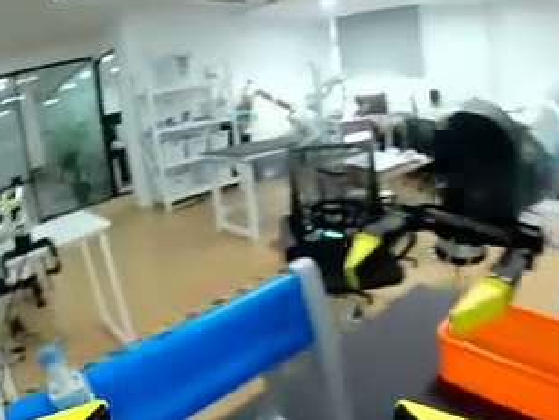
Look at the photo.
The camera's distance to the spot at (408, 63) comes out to 5.28 m.
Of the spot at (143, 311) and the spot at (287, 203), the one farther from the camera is the spot at (287, 203).
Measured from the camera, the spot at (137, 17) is 4.09 m away.
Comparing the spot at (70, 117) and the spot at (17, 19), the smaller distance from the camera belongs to the spot at (17, 19).
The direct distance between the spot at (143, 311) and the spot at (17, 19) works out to 3.37 m.
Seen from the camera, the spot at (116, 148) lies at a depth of 5.39 m.
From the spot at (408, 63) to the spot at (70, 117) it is 4.96 m.
